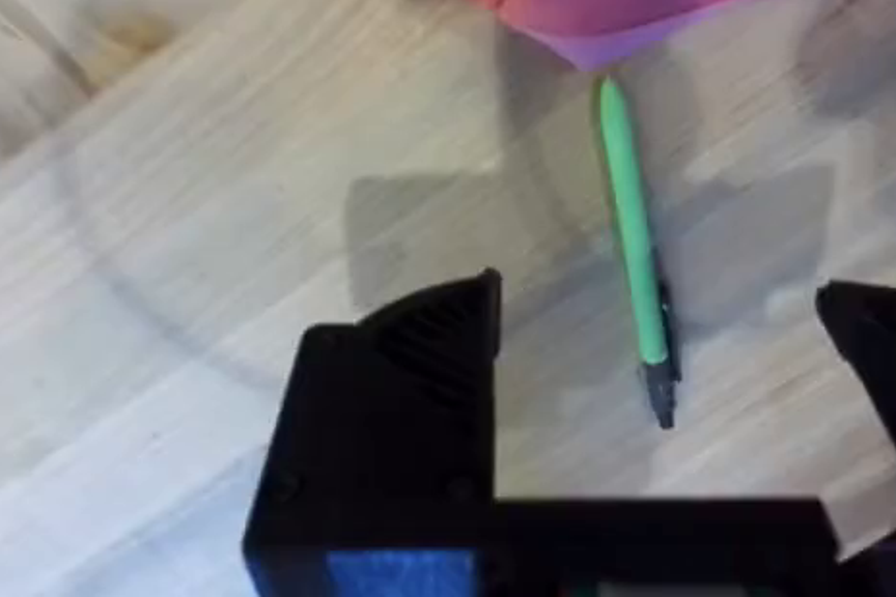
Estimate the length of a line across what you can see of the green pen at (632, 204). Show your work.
Physical size ≈ 14.6 cm
Endpoints: (610, 78), (671, 427)
Apparent size = √((671 - 610)² + (427 - 78)²) = 354 px
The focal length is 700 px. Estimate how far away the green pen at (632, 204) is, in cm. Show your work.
Depth = focal length × physical size / apparent size = 700 × 14.6 / 354 = 28.9 cm
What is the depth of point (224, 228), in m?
0.258
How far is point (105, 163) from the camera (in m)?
0.247
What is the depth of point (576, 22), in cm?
21.0
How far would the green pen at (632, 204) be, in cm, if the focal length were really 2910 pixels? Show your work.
Depth = focal length × physical size / apparent size = 2910 × 14.6 / 354 = 120.0 cm
